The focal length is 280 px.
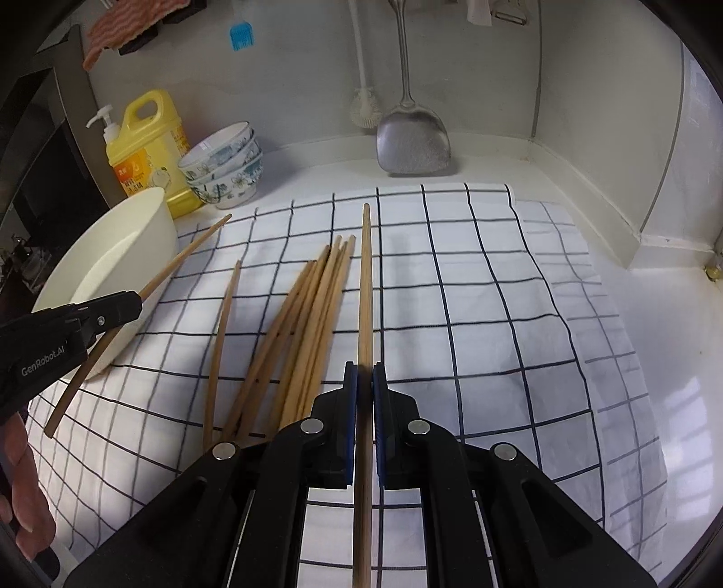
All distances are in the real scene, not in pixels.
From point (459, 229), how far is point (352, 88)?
0.266m

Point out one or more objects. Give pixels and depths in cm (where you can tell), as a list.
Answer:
- cloth (475, 281): 21.2 cm
- white basin (131, 239)

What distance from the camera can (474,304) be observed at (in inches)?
7.77

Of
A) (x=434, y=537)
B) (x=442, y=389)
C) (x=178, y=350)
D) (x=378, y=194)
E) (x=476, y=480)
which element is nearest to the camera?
(x=434, y=537)

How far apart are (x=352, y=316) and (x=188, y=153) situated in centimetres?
35.8

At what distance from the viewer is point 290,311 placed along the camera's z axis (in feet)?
0.695

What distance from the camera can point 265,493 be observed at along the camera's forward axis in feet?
0.162

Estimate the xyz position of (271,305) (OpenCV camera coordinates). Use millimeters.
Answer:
(-76, -3, 222)

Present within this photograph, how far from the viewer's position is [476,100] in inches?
12.14

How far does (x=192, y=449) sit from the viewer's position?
0.150 m

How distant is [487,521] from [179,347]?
249 mm

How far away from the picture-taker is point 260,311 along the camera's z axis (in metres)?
0.219

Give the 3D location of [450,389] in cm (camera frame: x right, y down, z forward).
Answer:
(5.5, 5.0, 16.3)

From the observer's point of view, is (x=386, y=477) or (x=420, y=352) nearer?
(x=386, y=477)

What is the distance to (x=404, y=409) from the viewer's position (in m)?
0.088

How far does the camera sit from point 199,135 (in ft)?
1.085

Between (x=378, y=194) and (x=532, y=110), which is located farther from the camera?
(x=532, y=110)

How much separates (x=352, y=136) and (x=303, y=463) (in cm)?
42.3
